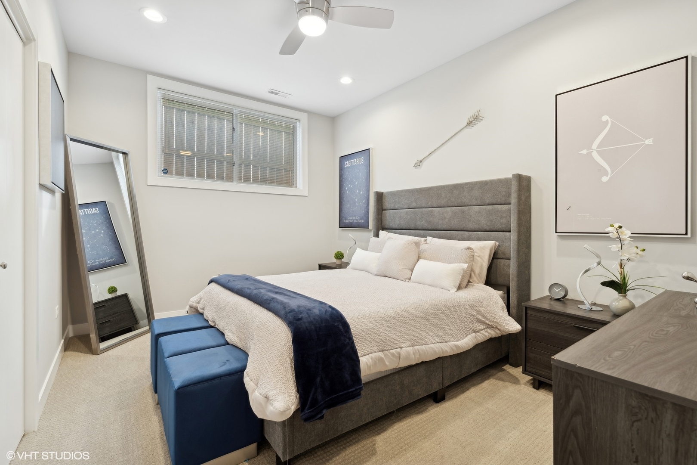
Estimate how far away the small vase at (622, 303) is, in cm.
184.6
